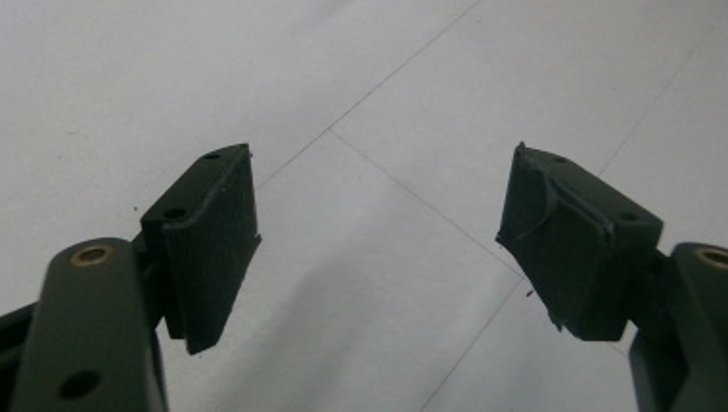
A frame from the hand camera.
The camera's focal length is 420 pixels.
Say which is more distant from the camera: the point at x=621, y=405 or the point at x=33, y=43.
=> point at x=33, y=43
Looking at this photo, what's the depth of the point at x=577, y=378 in mm? Digits only.
=> 127
What's the spatial distance between the point at x=568, y=380 and the point at x=577, y=378 in mm? Digits only.
=> 3
Tell me the distance between the point at x=621, y=405 and the point at x=380, y=288. Report lengths in mm. Digits only.
=> 80
How far is the point at x=25, y=160 from where the picture was taken in mm? Digits only.
=> 159
what is distance between the point at x=25, y=160 and the point at x=33, y=43
Report lengths in mm. Digits only.
=> 68
From where this photo was taken, how far away is the point at x=462, y=269 in mm? Digits only.
=> 143
Say the depth of the point at x=568, y=380. Report lengths in mm. Digits only.
=> 127
